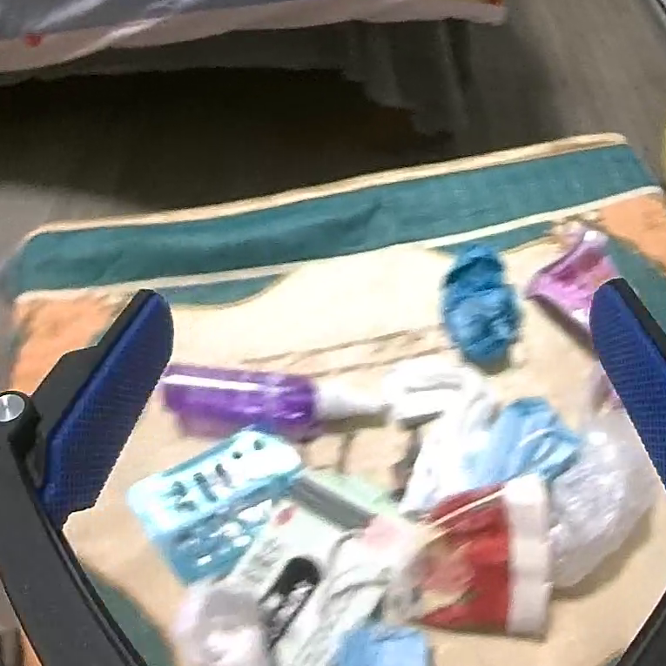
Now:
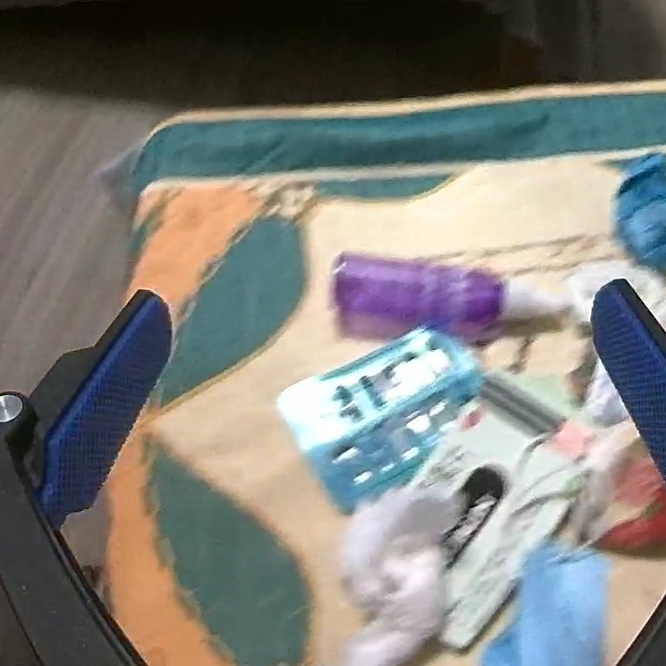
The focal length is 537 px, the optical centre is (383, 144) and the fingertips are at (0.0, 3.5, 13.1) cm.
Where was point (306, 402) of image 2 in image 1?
[151, 496]
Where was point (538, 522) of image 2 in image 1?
[354, 606]
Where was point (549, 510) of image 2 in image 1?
[364, 595]
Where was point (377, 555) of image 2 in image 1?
[199, 631]
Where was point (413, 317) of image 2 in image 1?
[239, 419]
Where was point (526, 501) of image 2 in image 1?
[340, 587]
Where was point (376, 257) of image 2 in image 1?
[201, 365]
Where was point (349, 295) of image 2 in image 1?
[183, 400]
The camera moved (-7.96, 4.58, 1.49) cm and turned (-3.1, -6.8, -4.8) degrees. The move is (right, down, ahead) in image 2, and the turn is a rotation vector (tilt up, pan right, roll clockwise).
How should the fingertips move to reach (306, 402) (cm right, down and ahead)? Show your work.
Same point in image 1: (151, 496)
Lens distortion: too large to triangulate
Depth by eye ≈ 24.3 cm
Right of the camera ≈ -3.8 cm
Down from the camera ≈ 12.8 cm
From the fingertips = (right, down, depth) - fingertips = (-3.8, 12.8, 24.3) - (0.0, 3.5, 13.1) = (-3.8, 9.3, 11.2) cm
Between the fingers? no
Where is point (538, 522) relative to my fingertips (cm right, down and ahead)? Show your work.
Same point in image 1: (354, 606)
Lens distortion: too large to triangulate
Depth by eye ≈ 19.2 cm
Right of the camera ≈ 7.0 cm
Down from the camera ≈ 17.2 cm
From the fingertips = (right, down, depth) - fingertips = (7.0, 17.2, 19.2) - (0.0, 3.5, 13.1) = (7.0, 13.7, 6.1) cm
Between the fingers? no
